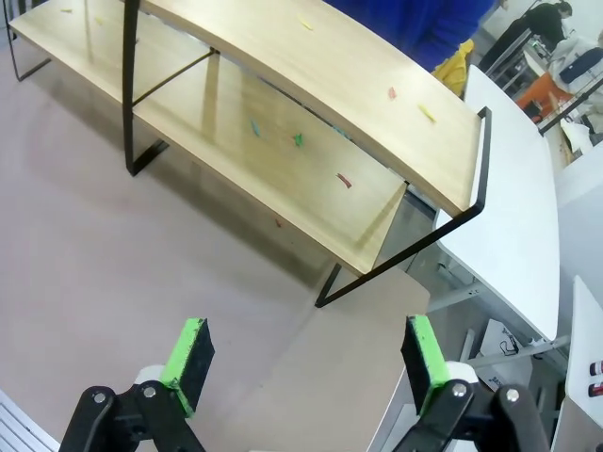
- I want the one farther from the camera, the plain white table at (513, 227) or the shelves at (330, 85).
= plain white table
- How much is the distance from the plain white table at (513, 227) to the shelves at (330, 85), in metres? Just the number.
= 0.912
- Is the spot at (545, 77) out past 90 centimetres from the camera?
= Yes.
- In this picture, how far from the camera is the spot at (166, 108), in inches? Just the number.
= 16.9
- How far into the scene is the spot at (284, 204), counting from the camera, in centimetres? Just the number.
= 43.5
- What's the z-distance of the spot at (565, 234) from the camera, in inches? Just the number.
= 50.1
